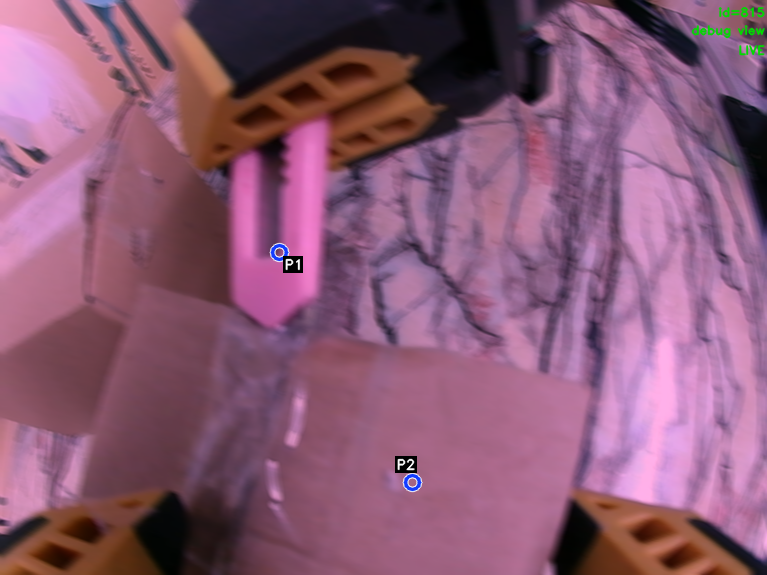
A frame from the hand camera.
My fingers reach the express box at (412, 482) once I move 1.4 centimetres right, 1.6 centimetres up and 0.6 centimetres back.
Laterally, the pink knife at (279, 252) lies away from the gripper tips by 1.5 centimetres left.
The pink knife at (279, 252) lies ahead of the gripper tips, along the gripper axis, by 3.7 centimetres.
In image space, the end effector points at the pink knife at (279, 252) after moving up.
